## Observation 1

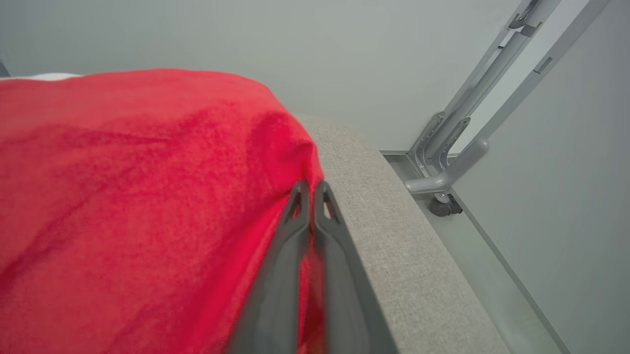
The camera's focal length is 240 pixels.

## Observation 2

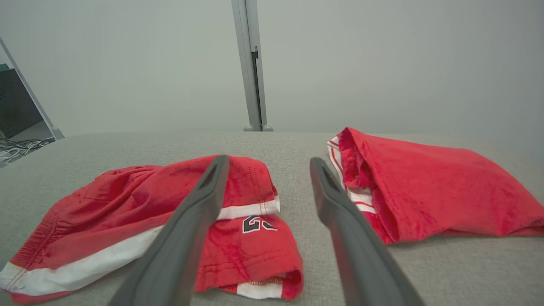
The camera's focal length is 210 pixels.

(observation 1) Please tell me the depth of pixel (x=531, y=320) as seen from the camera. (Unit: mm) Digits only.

519

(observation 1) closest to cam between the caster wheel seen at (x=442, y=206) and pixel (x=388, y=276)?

pixel (x=388, y=276)

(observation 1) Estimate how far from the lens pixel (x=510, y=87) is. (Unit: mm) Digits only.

591

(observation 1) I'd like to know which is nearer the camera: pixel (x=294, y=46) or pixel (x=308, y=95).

pixel (x=294, y=46)

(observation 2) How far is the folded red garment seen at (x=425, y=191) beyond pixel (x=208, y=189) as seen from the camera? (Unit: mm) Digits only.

129

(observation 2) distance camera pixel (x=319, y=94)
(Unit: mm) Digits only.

663

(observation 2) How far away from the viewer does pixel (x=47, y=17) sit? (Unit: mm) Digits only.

687

